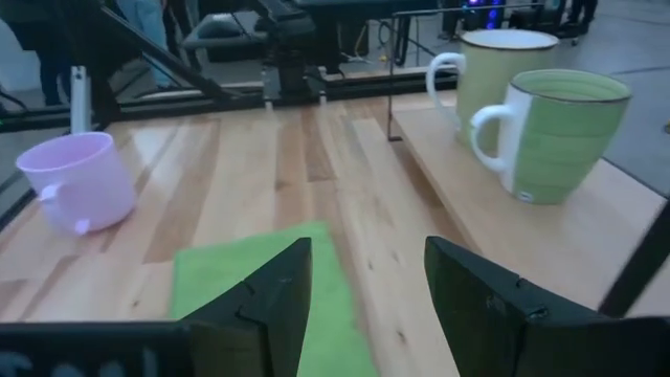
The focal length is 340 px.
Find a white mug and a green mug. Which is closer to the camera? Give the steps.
White mug: pixel (500, 72), depth ≈ 34.7 cm
Green mug: pixel (561, 132), depth ≈ 26.4 cm
Compare the depths: 26.4 < 34.7
Answer: green mug
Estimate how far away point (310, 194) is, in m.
0.43
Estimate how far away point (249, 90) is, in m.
0.71
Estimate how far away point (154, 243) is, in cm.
36.9
